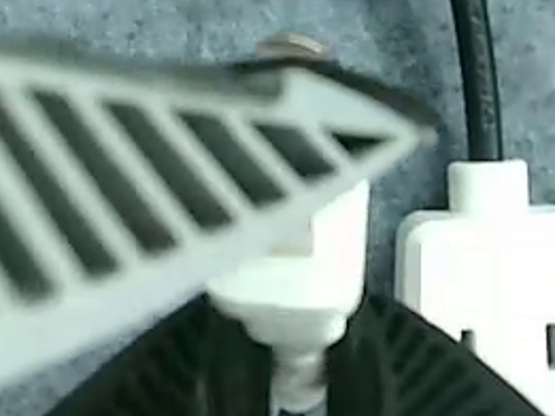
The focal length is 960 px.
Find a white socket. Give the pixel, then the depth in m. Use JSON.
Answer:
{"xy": [507, 289], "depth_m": 0.139}

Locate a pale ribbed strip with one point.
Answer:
(5, 209)

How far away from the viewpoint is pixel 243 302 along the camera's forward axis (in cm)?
11.7

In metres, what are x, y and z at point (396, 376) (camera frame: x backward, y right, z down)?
(-0.109, 0.013, 0.019)

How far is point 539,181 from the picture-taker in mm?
166

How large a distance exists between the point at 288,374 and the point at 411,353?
1.9 cm

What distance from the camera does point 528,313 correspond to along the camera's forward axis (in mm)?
139

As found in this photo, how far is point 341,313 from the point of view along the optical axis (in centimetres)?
11.9

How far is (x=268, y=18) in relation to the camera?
6.74 inches

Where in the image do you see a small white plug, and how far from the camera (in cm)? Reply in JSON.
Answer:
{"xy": [288, 268], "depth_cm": 11.8}

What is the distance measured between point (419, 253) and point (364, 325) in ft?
0.081

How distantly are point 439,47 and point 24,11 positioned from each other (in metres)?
0.073

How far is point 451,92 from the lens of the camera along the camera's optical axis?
6.59 inches

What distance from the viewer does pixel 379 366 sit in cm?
11.2

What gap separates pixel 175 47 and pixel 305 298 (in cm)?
7.2

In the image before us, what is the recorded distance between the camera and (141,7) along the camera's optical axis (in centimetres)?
17.4

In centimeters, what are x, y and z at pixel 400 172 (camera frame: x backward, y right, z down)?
(-16.2, 2.1, -0.6)
